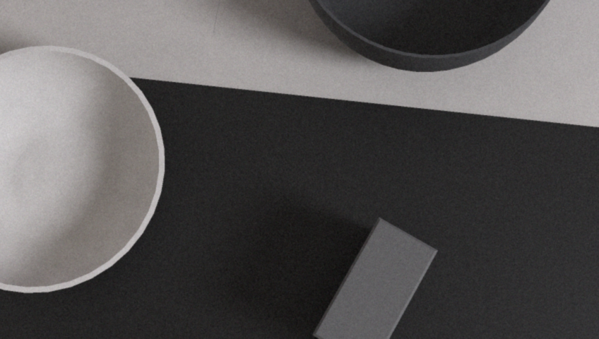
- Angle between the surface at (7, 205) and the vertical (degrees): 87°
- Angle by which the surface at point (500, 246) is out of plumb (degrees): 90°
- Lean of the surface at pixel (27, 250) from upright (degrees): 50°
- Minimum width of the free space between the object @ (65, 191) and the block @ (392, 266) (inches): 4.1 in
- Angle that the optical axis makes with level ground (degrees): 79°
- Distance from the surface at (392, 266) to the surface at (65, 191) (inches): 7.7 in
